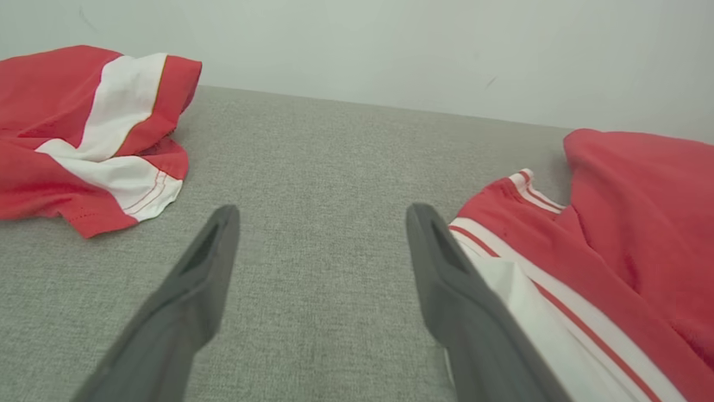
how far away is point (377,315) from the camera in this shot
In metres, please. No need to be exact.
about 0.22 m

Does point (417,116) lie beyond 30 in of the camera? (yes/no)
no

